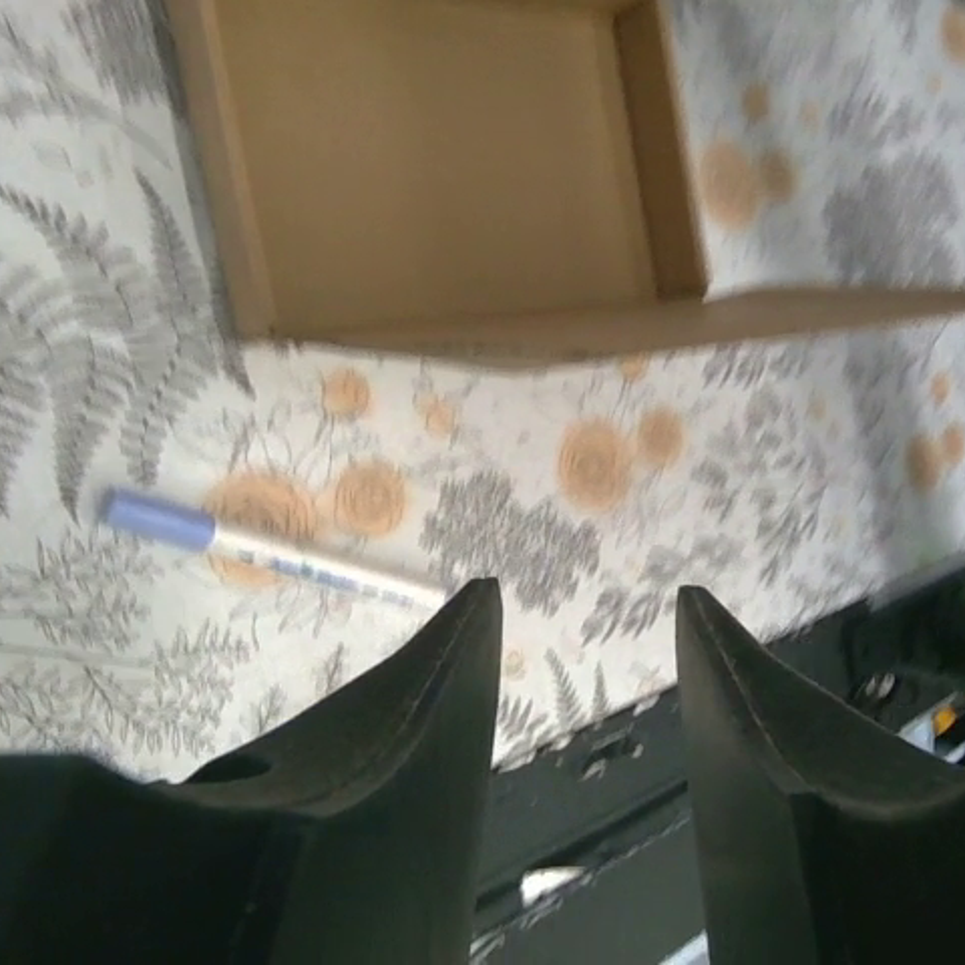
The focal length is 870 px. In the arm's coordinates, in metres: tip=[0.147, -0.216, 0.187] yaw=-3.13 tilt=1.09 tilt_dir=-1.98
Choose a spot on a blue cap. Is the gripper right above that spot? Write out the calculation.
Blue cap: pixel (147, 517)
Spot straight below the gripper: (271, 574)
Gap right in the image: about -0.039 m
Gap up in the image: about 0.017 m
Image right, in the arm's axes = (cos(yaw), sin(yaw)) = (cos(-3.13), sin(-3.13)) = (-1.000, -0.012)
Image up, in the arm's axes = (-sin(yaw), cos(yaw)) = (0.012, -1.000)
Move = gap right * image right + gap up * image up = -0.039 * (-1.000, -0.012) + 0.017 * (0.012, -1.000) = (0.039, -0.017) m
Target = tip + move = (0.147, -0.216) + (0.039, -0.017) = (0.186, -0.233) m
Length of the move = sqrt(0.039^2 + (-0.017)^2) = 0.043 m
Lined up (within 0.02 m)? 0.043 >= 0.02, so no
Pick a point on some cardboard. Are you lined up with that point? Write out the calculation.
Cardboard: pixel (443, 155)
Spot straight below the gripper: (271, 574)
Gap right in the image: about 0.063 m
Gap up in the image: about 0.165 m
Image right, in the arm's axes = (cos(yaw), sin(yaw)) = (cos(-3.13), sin(-3.13)) = (-1.000, -0.012)
Image up, in the arm's axes = (-sin(yaw), cos(yaw)) = (0.012, -1.000)
Move = gap right * image right + gap up * image up = 0.063 * (-1.000, -0.012) + 0.165 * (0.012, -1.000) = (-0.061, -0.166) m
Target = tip + move = (0.147, -0.216) + (-0.061, -0.166) = (0.086, -0.382) m
Length of the move = sqrt((-0.061)^2 + (-0.166)^2) = 0.177 m
Lined up (within 0.02 m)? 0.177 >= 0.02, so no
